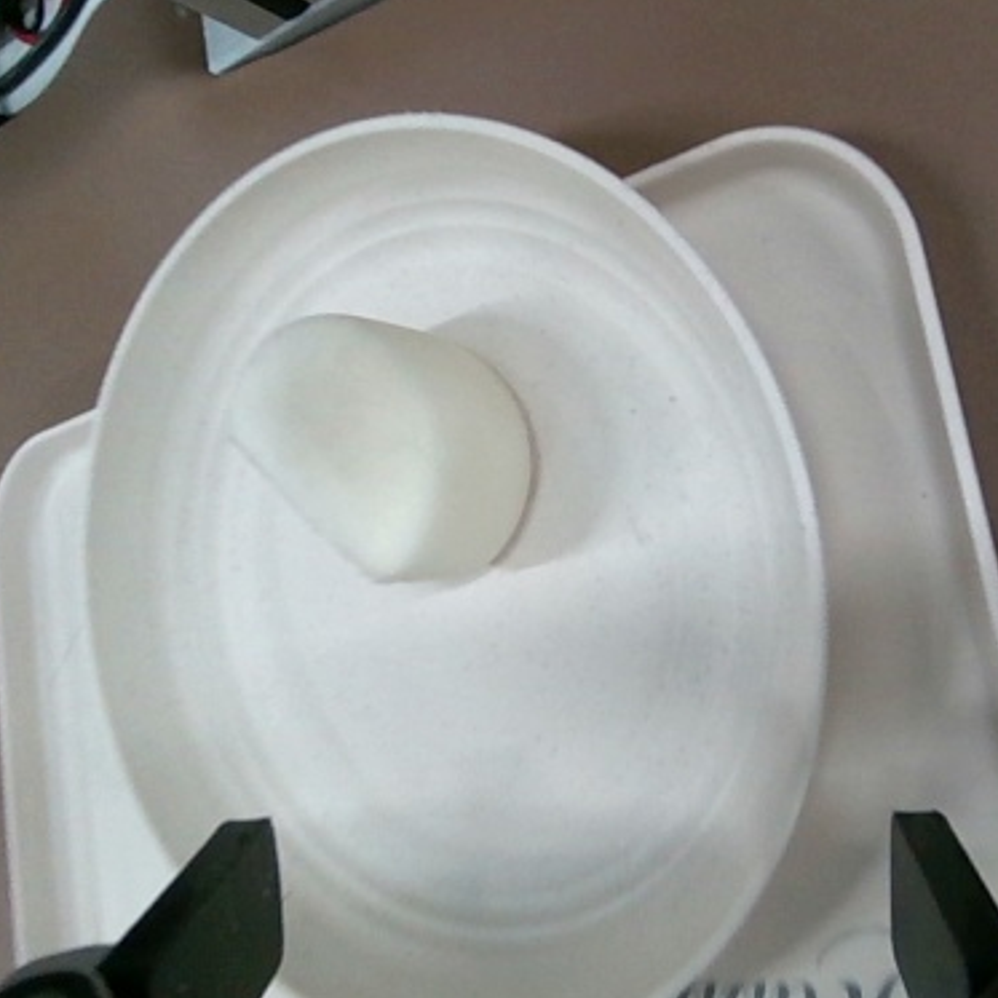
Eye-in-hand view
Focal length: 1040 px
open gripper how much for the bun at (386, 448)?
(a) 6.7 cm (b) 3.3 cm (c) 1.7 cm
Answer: (a) 6.7 cm
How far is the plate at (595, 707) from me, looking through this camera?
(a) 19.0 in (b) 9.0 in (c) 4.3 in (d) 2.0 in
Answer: (b) 9.0 in
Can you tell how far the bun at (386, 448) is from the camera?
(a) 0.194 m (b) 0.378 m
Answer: (a) 0.194 m
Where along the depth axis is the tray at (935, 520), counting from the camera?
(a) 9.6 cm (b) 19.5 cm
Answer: (b) 19.5 cm
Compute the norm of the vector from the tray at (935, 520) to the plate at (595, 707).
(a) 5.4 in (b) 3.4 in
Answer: (b) 3.4 in
